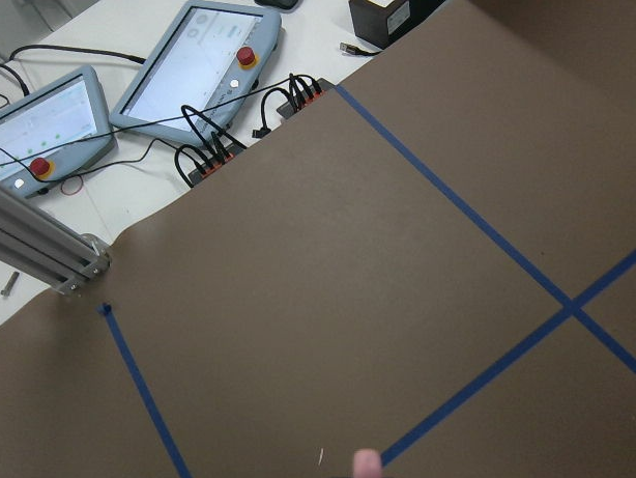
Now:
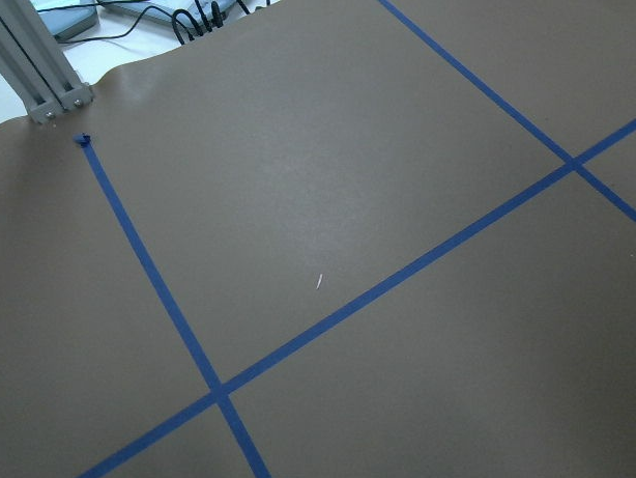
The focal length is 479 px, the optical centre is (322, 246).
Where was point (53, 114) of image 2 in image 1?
[76, 286]
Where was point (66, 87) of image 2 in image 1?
[84, 263]
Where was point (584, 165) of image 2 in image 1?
[583, 308]
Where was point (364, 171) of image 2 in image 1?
[360, 327]
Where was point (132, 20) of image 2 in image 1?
[147, 139]
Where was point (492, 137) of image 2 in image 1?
[486, 278]
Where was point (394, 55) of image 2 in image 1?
[384, 186]
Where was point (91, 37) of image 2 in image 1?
[111, 162]
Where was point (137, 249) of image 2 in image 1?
[158, 424]
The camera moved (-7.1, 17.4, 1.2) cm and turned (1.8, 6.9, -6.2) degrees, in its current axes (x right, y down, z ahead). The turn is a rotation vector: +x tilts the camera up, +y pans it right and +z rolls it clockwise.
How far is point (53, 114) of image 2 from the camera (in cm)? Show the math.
Match in image 1: (76, 286)
Lens distortion: small
Corrected for the turn = (76, 286) rotated by (-1.8, -6.9, 6.2) degrees = (-7, 273)
Disparity in y = 273 − 114 = 159 px
Pixels from centre = 273 − 246 = 27 px
Depth = (focal length × move down − pixels from centre × move ahead) ÷ disparity = (479 × 17.4 − 27 × 1.2) ÷ 159 = (8334.6 − 32.4) ÷ 159 = 8302.2 ÷ 159 = 52.2 cm
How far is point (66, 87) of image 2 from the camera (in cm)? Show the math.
Match in image 1: (84, 263)
Lens distortion: small
Corrected for the turn = (84, 263) rotated by (-1.8, -6.9, 6.2) degrees = (6, 249)
Disparity in y = 249 − 87 = 162 px
Pixels from centre = 249 − 246 = 3 px
Depth = (focal length × move down − pixels from centre × move ahead) ÷ disparity = (479 × 17.4 − 3 × 1.2) ÷ 162 = (8334.6 − 3.6) ÷ 162 = 8331 ÷ 162 = 51.4 cm
